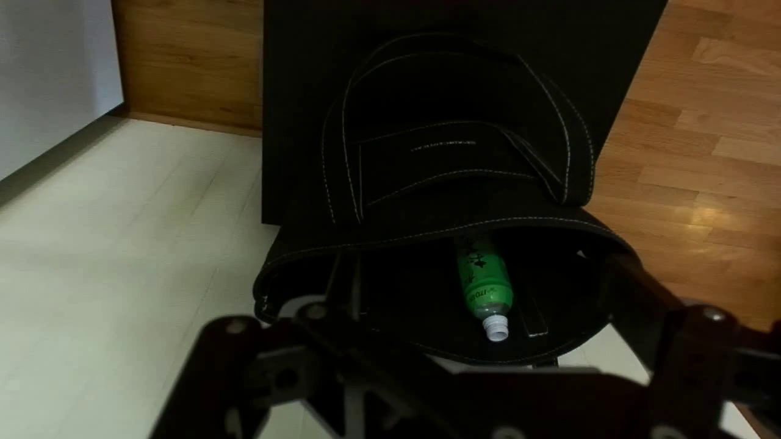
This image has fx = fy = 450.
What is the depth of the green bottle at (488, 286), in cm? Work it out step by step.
True size ~ 6.5 cm
Edge pixels: (463, 293), (510, 282)
Size in the image = sqrt((510 - 463)**2 + (293 - 282)**2) = 48 px
Distance = focal length * true size / size in the image = 450 * 6.5 / 48 = 60.9 cm
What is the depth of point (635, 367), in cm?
71.9
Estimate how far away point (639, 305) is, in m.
0.14
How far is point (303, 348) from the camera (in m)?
0.11
